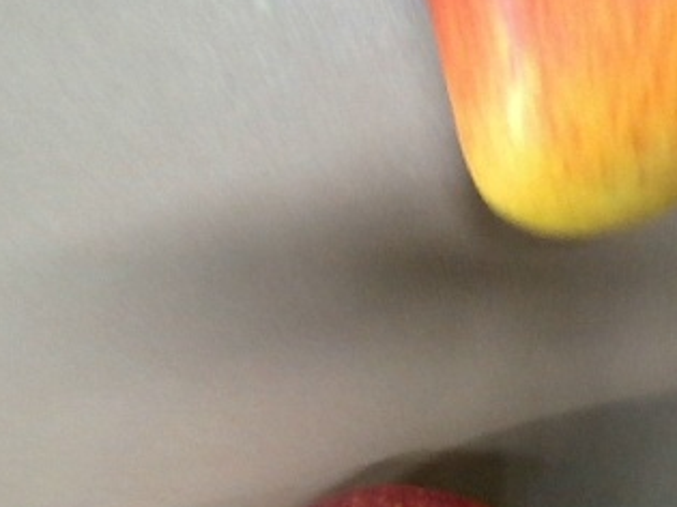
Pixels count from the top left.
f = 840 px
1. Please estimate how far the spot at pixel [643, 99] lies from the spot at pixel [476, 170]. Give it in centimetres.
2.9 cm.
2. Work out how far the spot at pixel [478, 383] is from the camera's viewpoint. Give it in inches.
6.5 in.
